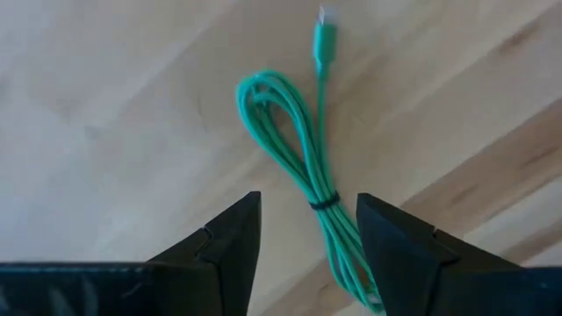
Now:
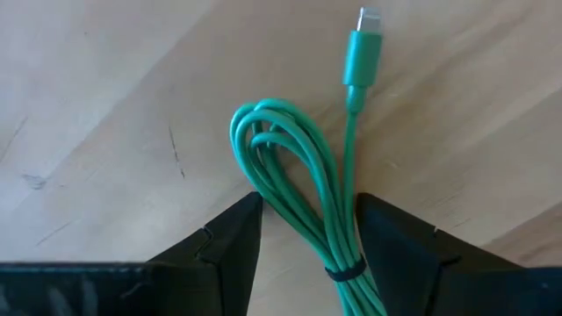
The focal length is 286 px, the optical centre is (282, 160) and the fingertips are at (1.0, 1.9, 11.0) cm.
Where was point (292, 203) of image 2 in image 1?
[284, 151]
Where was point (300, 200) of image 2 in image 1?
[290, 150]
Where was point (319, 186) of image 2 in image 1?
[302, 138]
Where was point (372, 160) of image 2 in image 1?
[341, 116]
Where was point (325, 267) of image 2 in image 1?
[309, 201]
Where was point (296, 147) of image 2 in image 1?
[285, 104]
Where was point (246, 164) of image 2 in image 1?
[249, 121]
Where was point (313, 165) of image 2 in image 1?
[298, 121]
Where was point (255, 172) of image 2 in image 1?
[257, 124]
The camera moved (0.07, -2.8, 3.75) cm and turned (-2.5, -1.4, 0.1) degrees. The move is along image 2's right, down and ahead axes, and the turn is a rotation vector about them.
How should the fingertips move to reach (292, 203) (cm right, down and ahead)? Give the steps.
In image 1: (284, 151)
Lens distortion: small
With the camera's turn undone = (284, 151) rotated by (2.5, 1.4, -0.1) degrees = (291, 138)
Shift in y = 138 - 203 = -65 px
Pixels from centre = 138 - 160 = -22 px
Depth = (focal length · move down - pixels from centre · move ahead) / shift = (286 · (-2.8) - (-22) · 3.75) / (-65) = (-800.8 - (-82.5)) / (-65) = -718.3 / (-65) = 11.1 cm
Right of the camera = (x - centre x) · depth / focal length = (292 - 282) · 11.1 / 286 = 0.4 cm
Down from the camera = (y - centre y) · depth / focal length = (203 - 160) · 11.1 / 286 = 1.7 cm
Offset = (right, down, depth) - fingertips = (0.4, 1.7, 11.1) - (1.0, 1.9, 11.0) = (-0.6, -0.2, 0.1) cm
Between the fingers? yes
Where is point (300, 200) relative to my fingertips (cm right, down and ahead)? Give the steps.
In image 1: (290, 150)
Lens distortion: small
With the camera's turn undone = (290, 150) rotated by (2.5, 1.4, -0.1) degrees = (297, 137)
Shift in y = 137 - 200 = -63 px
Pixels from centre = 137 - 160 = -23 px
Depth = (focal length · move down - pixels from centre · move ahead) / shift = (286 · (-2.8) - (-23) · 3.75) / (-63) = (-800.8 - (-86.25)) / (-63) = -714.55 / (-63) = 11.3 cm
Right of the camera = (x - centre x) · depth / focal length = (300 - 282) · 11.3 / 286 = 0.7 cm
Down from the camera = (y - centre y) · depth / focal length = (200 - 160) · 11.3 / 286 = 1.6 cm
Offset = (right, down, depth) - fingertips = (0.7, 1.6, 11.3) - (1.0, 1.9, 11.0) = (-0.3, -0.3, 0.3) cm
Between the fingers? yes
